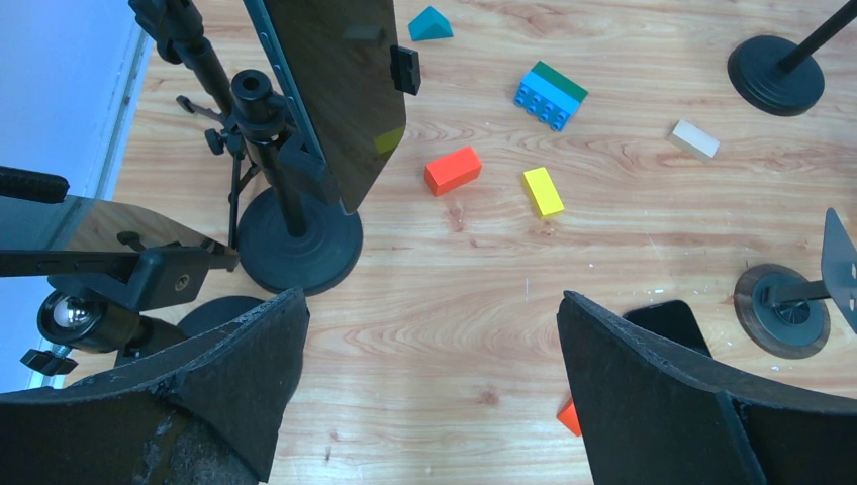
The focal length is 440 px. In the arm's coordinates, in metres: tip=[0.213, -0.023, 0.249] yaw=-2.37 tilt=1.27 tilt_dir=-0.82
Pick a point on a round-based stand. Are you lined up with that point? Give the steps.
Round-based stand: pixel (786, 327)
Where the gripper would land, going straight down: (411, 371)
Error right in the image ≈ 0.354 m
Error up in the image ≈ 0.042 m
Image right, in the arm's axes = (cos(yaw), sin(yaw)) = (cos(-2.37), sin(-2.37)) = (-0.717, -0.697)
Image up, in the arm's axes = (-sin(yaw), cos(yaw)) = (0.697, -0.717)
Move = error right · image right + error up · image up = 0.354 · (-0.717, -0.697) + 0.042 · (0.697, -0.717) = (-0.225, -0.277) m
Goal = tip + move = (0.213, -0.023) + (-0.225, -0.277) = (-0.012, -0.300) m
Length of the move = √((-0.225)² + (-0.277)²) = 0.357 m
Lined up (within 0.02 m)? 0.357 ≥ 0.02, so no
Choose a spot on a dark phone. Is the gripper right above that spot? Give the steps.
Dark phone: pixel (665, 318)
Where the gripper would land, going straight down: (411, 371)
Error right in the image ≈ 0.235 m
Error up in the image ≈ 0.049 m
Image right, in the arm's axes = (cos(yaw), sin(yaw)) = (cos(-2.37), sin(-2.37)) = (-0.717, -0.697)
Image up, in the arm's axes = (-sin(yaw), cos(yaw)) = (0.697, -0.717)
Move = error right · image right + error up · image up = 0.235 · (-0.717, -0.697) + 0.049 · (0.697, -0.717) = (-0.134, -0.199) m
Goal = tip + move = (0.213, -0.023) + (-0.134, -0.199) = (0.079, -0.222) m
Length of the move = √((-0.134)² + (-0.199)²) = 0.240 m
Lined up (within 0.02 m)? 0.240 ≥ 0.02, so no
